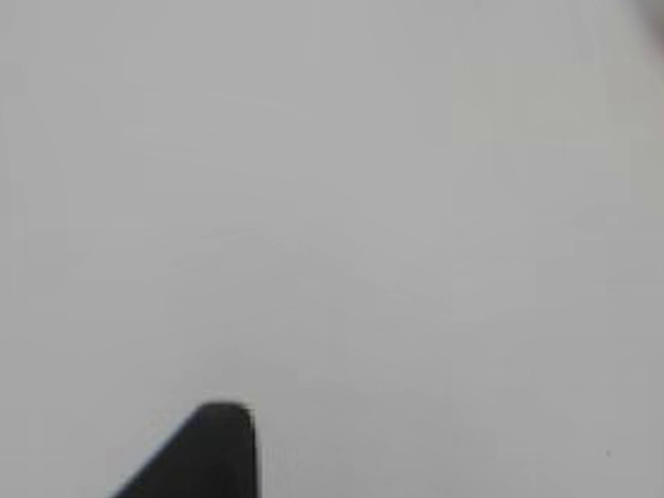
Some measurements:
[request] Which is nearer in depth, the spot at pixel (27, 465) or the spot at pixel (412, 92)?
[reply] The spot at pixel (27, 465)
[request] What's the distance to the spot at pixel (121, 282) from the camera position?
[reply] 52.3 centimeters
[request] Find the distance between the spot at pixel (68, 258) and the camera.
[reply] 53.9 centimeters
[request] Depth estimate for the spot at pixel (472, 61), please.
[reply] 57.5 centimeters
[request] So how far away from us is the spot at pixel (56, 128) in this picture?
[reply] 60.0 centimeters
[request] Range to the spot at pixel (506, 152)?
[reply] 52.9 centimeters
